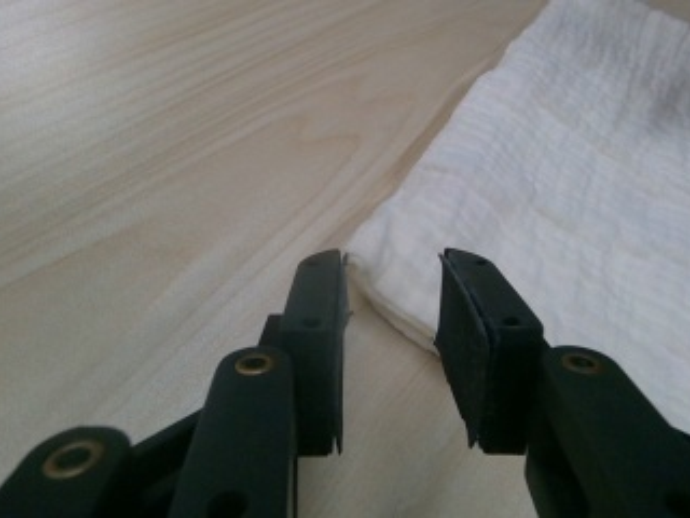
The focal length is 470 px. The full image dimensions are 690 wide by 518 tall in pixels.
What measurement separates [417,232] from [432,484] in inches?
2.76

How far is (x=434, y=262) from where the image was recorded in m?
0.133

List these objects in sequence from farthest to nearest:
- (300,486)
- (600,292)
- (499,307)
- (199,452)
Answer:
(600,292) → (300,486) → (499,307) → (199,452)

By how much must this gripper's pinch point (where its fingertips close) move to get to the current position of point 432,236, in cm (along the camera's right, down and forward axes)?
(1.6, -1.4, 2.7)

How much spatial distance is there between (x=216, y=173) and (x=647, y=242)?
168mm

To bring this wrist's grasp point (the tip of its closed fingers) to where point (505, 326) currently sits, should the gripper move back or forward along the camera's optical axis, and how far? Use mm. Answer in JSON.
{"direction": "back", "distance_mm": 42}

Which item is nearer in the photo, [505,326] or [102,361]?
[505,326]

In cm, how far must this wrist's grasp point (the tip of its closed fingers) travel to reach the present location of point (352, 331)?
3.4

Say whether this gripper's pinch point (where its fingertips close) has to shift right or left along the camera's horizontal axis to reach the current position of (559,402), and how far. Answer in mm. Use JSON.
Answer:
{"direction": "right", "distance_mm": 18}

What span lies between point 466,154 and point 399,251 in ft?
0.215

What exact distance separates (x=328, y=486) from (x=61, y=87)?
6.32 inches

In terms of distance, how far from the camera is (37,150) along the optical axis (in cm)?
15.1

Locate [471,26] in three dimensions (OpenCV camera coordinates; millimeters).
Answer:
(67, -123, 246)

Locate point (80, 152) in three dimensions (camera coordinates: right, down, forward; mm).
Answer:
(-87, -35, 154)

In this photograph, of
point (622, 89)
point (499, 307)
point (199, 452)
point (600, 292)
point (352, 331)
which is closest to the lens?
point (199, 452)

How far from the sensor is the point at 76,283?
13.2 centimetres

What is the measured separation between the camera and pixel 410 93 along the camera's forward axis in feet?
0.679

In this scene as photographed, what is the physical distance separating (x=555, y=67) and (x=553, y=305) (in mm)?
131

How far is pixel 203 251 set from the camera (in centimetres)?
14.6

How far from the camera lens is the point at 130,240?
142 millimetres

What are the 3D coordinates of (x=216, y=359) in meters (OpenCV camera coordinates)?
(-0.036, 0.028, 0.130)

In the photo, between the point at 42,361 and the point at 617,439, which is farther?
the point at 42,361

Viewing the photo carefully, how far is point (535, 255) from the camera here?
0.546 ft

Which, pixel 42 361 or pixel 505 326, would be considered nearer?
pixel 505 326

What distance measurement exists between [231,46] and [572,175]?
0.152 meters

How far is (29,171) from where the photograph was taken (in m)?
0.146

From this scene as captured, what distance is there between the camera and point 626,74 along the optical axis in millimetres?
239
